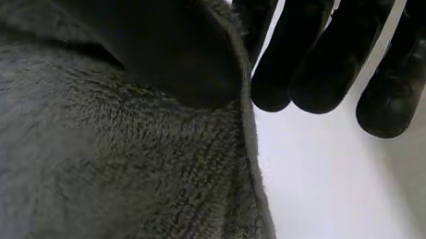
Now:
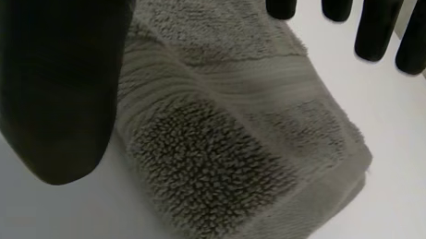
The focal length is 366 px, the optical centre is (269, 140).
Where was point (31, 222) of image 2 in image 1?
out of view
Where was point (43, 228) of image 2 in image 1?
out of view
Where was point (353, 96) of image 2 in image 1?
out of view
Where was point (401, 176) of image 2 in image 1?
out of view
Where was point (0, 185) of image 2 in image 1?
out of view
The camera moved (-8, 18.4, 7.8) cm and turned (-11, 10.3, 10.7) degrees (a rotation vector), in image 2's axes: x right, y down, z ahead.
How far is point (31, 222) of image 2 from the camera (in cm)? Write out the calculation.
In image 1: out of view, so can't triangulate
Depth ≈ 13.5 cm
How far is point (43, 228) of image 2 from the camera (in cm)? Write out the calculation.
In image 1: out of view, so can't triangulate
Depth ≈ 13.6 cm
